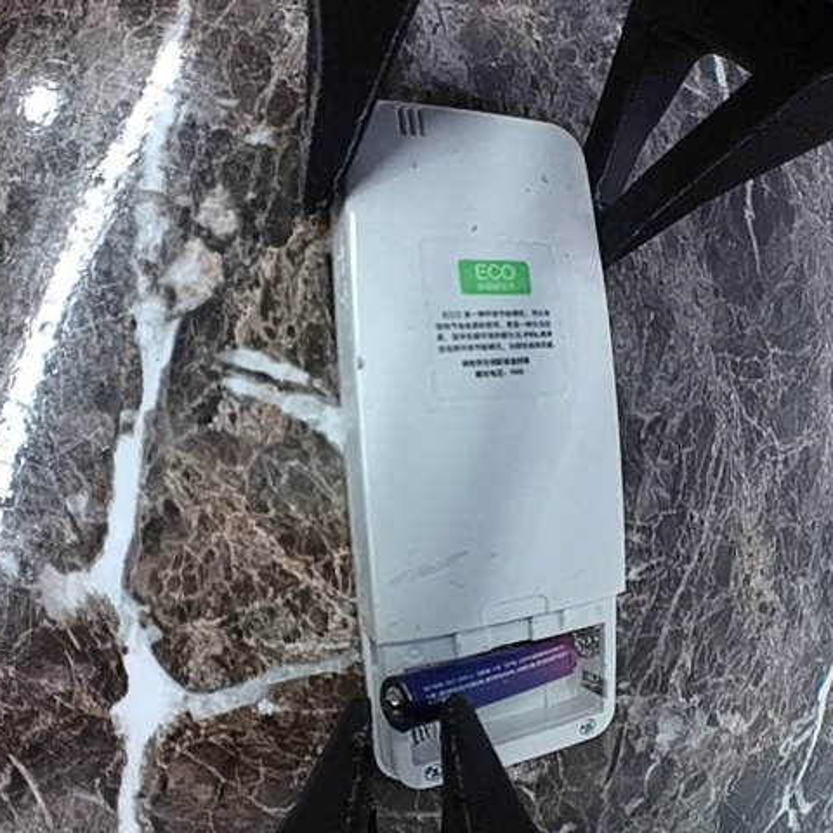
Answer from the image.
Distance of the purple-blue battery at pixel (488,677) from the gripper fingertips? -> 1.8 centimeters
